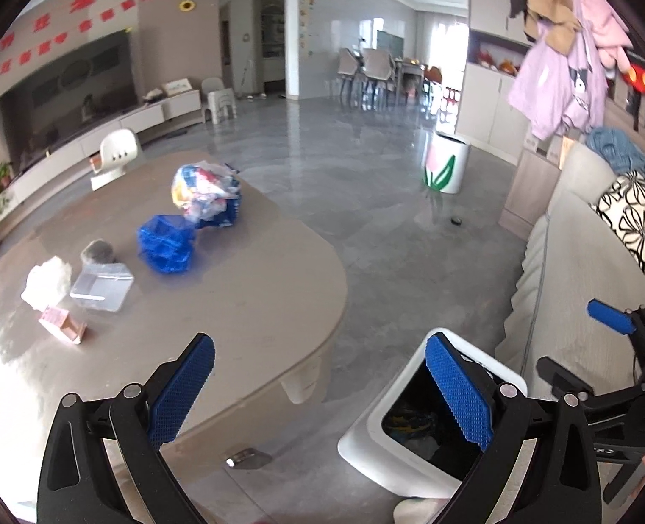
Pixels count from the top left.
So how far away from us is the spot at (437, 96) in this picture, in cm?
The depth is 408.5 centimeters.
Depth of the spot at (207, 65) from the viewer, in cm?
Roughly 219.1 centimeters.
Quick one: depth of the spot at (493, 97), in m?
It's roughly 1.677 meters from the lens.
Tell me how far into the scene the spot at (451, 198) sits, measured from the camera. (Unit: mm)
It's roughly 1260 millimeters from the lens.
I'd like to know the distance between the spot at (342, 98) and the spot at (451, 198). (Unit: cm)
Roughly 331.3 centimeters in a straight line.
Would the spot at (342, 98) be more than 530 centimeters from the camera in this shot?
No
